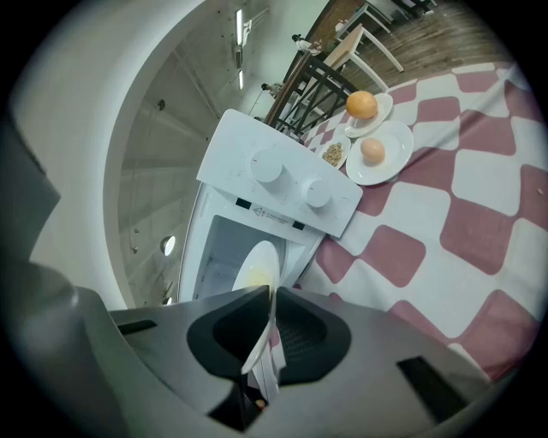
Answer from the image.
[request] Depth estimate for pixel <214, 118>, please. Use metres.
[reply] Depth: 3.084 m.
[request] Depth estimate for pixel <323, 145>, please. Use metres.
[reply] Depth: 0.410 m.
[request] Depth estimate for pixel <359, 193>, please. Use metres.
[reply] Depth: 0.195 m.
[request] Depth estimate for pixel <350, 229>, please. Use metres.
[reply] Depth: 0.215 m.
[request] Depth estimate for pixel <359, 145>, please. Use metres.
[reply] Depth: 0.239 m.
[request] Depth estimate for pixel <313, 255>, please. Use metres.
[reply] Depth: 0.279 m.
